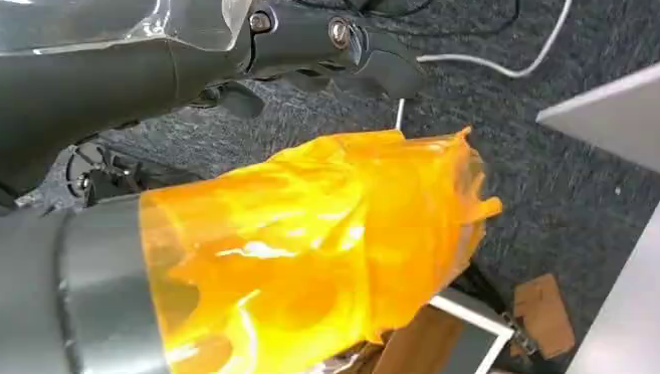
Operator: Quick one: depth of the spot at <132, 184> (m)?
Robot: 0.596m.
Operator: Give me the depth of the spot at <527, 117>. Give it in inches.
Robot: Close to 26.1in.
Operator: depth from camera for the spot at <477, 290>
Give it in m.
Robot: Depth: 0.693m.
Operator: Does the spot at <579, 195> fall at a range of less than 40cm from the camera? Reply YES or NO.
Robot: NO
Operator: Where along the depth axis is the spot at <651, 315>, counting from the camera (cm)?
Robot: That's 63.5cm.
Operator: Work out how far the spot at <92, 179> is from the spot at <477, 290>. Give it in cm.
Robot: Looks like 59.5cm.
